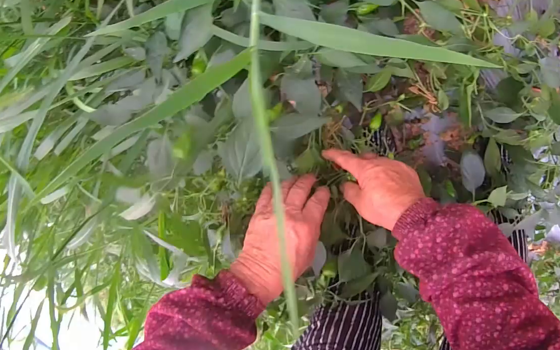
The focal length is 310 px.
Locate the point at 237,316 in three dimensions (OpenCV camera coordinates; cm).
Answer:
(-4.2, 13.4, 27.3)

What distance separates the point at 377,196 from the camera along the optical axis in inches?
12.42

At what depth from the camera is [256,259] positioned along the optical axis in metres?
0.306

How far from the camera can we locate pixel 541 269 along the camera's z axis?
0.696 meters

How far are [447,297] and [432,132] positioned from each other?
1.446 feet

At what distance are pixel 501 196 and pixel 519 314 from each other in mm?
218

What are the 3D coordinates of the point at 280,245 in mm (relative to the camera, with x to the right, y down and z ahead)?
(0, 70, 301)

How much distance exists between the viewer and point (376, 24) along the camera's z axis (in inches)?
12.46

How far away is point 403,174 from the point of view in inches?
12.88

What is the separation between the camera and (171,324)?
28.0cm

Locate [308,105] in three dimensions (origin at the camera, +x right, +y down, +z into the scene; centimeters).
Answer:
(3.1, -7.9, 34.6)

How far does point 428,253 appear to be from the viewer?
0.257 meters

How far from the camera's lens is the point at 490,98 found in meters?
0.385

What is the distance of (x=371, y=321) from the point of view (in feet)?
1.267
